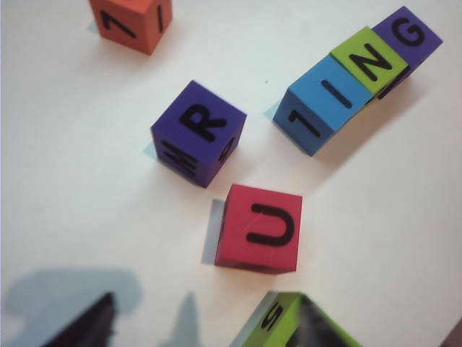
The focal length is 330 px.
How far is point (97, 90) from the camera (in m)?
0.290
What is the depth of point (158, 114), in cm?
29.0
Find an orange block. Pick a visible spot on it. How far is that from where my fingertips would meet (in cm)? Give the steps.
Where the fingertips would meet: at (205, 305), depth ≈ 9.5 cm
Orange block: at (132, 21), depth ≈ 27.4 cm
Ahead = object depth − fingertip depth = 27.4 − 9.5 = 17.9 cm
Right of the fingertips ≈ -7.8 cm
Down from the fingertips ≈ -16.5 cm
Straight-line distance = √(ahead² + right² + down²) = √(17.9² + (-7.8)² + (-16.5)²) = 25.6 cm
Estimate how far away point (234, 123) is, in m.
0.240
